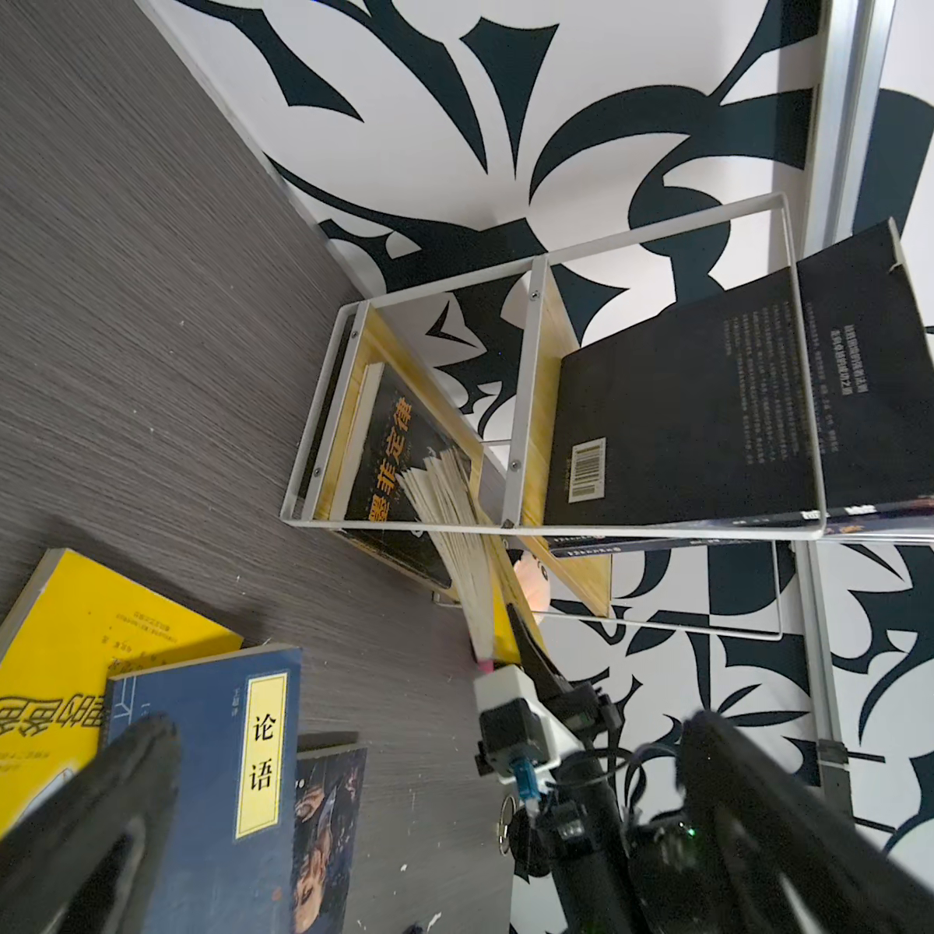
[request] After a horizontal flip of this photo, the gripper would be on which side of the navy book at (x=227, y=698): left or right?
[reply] Left.
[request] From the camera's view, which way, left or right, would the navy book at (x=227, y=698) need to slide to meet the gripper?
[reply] Right.
